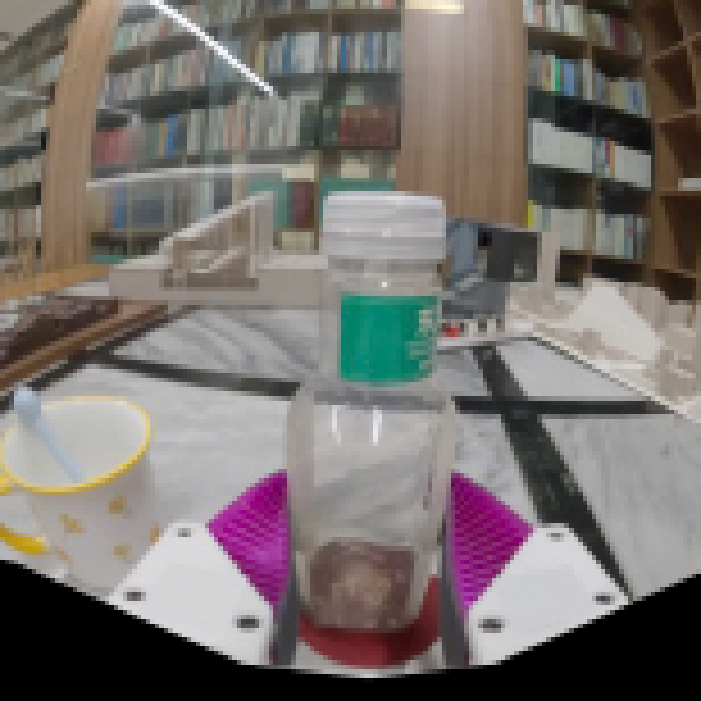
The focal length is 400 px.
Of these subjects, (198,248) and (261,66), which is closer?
(198,248)

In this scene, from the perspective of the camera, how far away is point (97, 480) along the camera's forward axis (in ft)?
0.481

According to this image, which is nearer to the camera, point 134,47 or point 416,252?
point 416,252

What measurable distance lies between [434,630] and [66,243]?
3473 mm

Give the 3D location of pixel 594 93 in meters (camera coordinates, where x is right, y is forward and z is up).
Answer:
(1.506, 1.720, 1.567)

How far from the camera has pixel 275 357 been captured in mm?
563

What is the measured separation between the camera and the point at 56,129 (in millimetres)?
2187

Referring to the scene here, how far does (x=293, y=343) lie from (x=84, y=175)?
9.564 ft

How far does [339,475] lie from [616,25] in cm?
310.9

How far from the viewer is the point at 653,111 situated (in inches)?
64.44

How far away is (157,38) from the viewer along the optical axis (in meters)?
1.928

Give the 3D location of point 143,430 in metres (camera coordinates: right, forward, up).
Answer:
(-0.116, 0.198, -0.046)

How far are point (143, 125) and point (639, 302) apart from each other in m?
2.963

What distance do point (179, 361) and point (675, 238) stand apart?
9.265 feet

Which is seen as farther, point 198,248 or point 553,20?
point 553,20

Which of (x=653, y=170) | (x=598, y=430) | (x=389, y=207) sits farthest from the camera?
(x=653, y=170)

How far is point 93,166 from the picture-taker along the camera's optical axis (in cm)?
230.3

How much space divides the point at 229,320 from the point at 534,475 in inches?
23.50

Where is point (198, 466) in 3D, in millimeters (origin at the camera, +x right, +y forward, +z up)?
(-130, 312, -100)

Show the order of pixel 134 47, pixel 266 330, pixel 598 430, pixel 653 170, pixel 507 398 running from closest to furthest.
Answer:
pixel 598 430
pixel 507 398
pixel 266 330
pixel 653 170
pixel 134 47

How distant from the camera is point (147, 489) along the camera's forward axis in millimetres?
185

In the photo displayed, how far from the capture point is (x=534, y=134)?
1.877 metres

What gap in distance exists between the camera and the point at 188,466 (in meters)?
0.310
